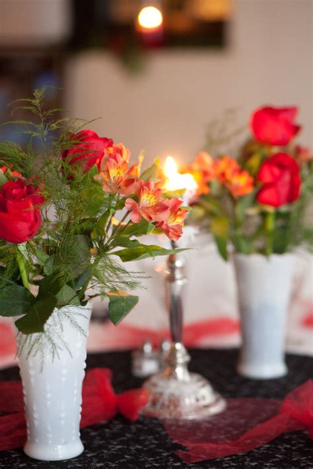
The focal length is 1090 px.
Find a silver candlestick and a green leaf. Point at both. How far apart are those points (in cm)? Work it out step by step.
Silver candlestick: at (175, 372), depth: about 140.1 cm
Green leaf: at (144, 252), depth: about 116.0 cm
Difference in the image plane: about 16.3 cm
Depth difference = 140.1 - 116.0 = 24.1 cm
Straight-line distance = sqrt(difference in the image plane^2 + depth difference^2) = sqrt(16.3^2 + 24.1^2) = 29.1 cm
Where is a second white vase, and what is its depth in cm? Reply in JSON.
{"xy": [263, 312], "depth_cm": 157.4}
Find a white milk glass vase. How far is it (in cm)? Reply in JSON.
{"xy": [55, 383], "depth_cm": 116.6}
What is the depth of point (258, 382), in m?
1.527
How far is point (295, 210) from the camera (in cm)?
159.6
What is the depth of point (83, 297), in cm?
116.8
